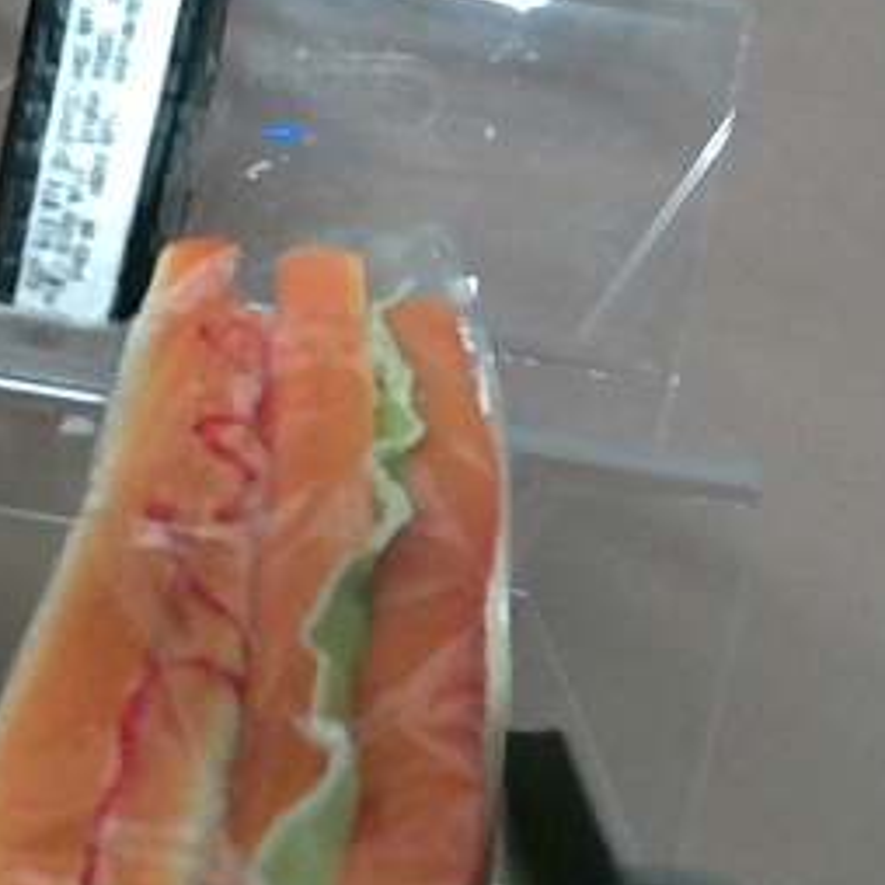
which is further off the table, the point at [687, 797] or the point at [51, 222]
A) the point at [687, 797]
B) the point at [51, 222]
B) the point at [51, 222]
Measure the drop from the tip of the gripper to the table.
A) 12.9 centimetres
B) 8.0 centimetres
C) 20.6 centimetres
C) 20.6 centimetres
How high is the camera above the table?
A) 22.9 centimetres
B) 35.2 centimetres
B) 35.2 centimetres
